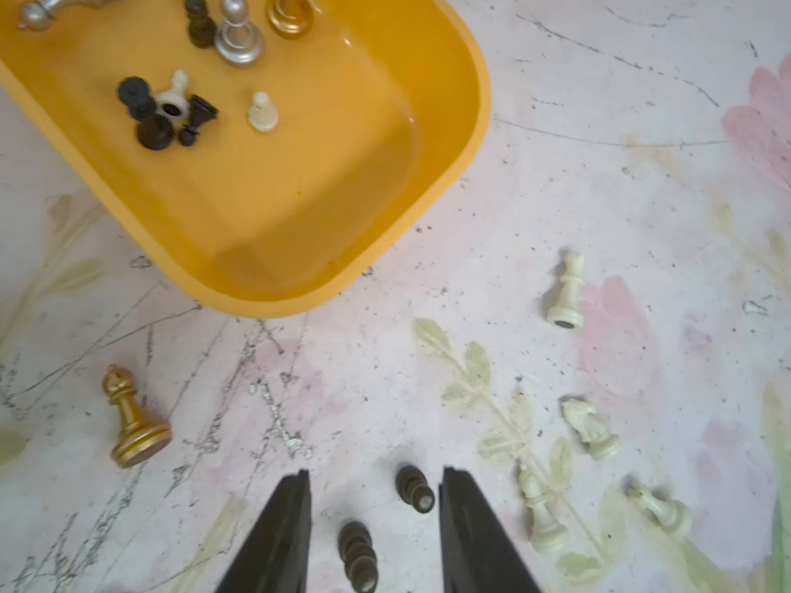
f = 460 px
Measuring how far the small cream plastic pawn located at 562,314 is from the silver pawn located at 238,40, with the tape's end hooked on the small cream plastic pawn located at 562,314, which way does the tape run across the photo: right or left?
left

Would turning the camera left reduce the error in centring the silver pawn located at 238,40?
yes

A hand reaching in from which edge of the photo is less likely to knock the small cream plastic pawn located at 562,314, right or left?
left

